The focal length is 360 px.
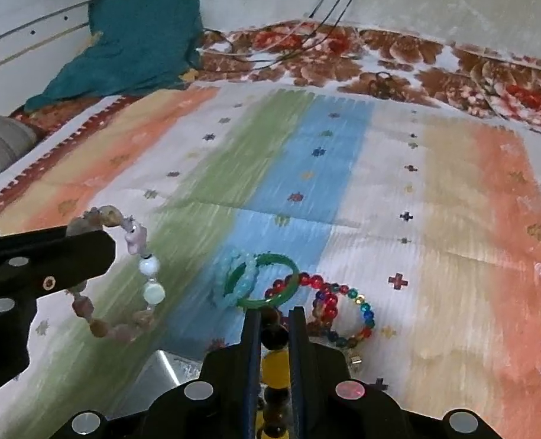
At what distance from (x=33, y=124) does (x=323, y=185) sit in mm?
672

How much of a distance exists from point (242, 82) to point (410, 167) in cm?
47.9

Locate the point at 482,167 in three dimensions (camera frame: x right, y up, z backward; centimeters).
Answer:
(33.7, 8.6, -50.6)

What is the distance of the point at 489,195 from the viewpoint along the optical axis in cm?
45.2

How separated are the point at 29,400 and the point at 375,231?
410 millimetres

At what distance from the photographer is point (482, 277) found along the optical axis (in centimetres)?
34.1

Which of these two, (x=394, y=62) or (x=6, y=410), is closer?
(x=6, y=410)

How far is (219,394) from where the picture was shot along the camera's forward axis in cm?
7.5

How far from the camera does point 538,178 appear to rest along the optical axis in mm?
482

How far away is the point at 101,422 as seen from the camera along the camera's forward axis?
0.201 feet

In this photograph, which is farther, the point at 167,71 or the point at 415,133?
the point at 167,71

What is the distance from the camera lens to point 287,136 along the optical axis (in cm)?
59.2

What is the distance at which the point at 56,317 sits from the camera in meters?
0.33

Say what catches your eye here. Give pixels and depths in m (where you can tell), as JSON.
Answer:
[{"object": "grey tray", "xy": [163, 369], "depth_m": 0.240}, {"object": "striped bedspread", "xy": [488, 204], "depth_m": 0.436}, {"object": "green bangle", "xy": [266, 283]}, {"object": "pale pink bracelet", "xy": [116, 275]}]

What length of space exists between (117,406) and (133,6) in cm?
115.6

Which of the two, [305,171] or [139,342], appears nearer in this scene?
[139,342]

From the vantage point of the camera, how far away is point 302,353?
0.298ft

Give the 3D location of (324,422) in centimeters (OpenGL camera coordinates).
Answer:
(1.2, -4.4, -7.0)
